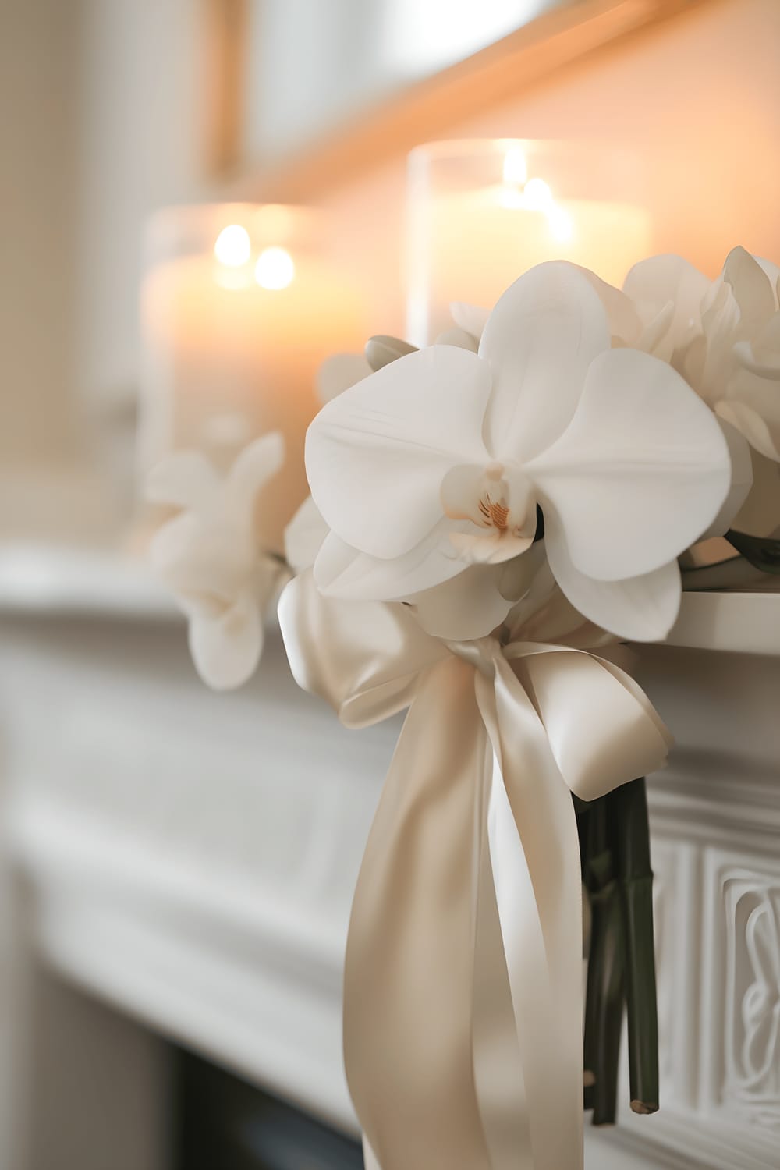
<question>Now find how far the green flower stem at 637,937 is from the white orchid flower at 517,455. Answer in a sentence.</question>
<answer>The direct distance between the white orchid flower at 517,455 and the green flower stem at 637,937 works out to 13.6 centimeters.</answer>
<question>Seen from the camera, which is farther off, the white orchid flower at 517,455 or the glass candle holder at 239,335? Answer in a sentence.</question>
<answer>For the white orchid flower at 517,455 versus the glass candle holder at 239,335, the deeper object is the glass candle holder.</answer>
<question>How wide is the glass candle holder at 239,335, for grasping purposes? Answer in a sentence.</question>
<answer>The glass candle holder at 239,335 is roughly 9.8 centimeters across.</answer>
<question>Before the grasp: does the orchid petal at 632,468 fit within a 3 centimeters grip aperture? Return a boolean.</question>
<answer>False</answer>
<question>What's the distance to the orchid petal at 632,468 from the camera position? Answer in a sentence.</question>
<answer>The depth of the orchid petal at 632,468 is 38.0 centimeters.</answer>
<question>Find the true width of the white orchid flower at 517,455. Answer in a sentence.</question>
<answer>The width of the white orchid flower at 517,455 is 10.2 centimeters.</answer>
